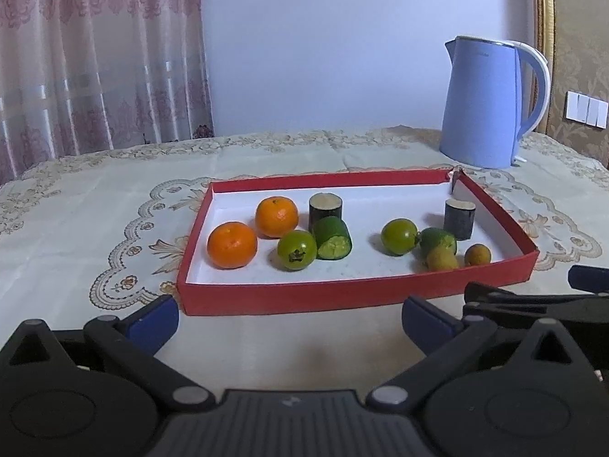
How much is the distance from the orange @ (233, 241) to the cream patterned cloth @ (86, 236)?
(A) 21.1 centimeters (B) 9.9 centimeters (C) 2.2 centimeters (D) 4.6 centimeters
(A) 21.1 centimeters
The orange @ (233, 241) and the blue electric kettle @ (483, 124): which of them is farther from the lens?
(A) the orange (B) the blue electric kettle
(B) the blue electric kettle
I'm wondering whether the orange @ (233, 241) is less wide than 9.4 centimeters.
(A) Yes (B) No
(A) Yes
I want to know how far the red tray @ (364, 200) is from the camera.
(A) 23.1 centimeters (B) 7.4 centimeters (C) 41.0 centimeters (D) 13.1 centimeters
(C) 41.0 centimeters
